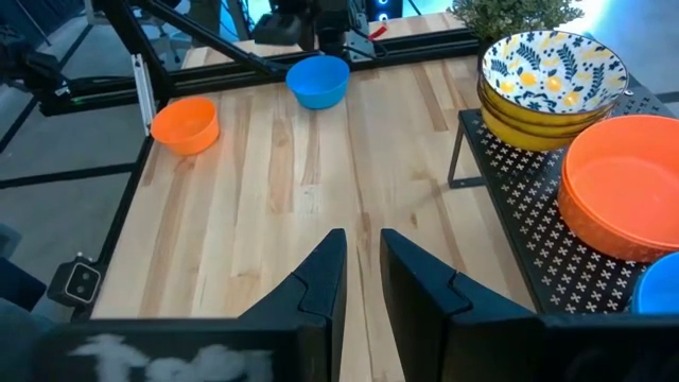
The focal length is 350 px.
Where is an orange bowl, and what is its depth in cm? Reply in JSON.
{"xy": [185, 126], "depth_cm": 64.5}
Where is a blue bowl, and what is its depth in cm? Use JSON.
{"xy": [316, 79], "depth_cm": 67.2}
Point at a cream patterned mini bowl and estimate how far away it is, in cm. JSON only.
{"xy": [555, 74], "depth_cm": 35.3}
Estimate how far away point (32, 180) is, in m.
1.809
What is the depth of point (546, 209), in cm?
31.9
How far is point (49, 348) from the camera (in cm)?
3.3
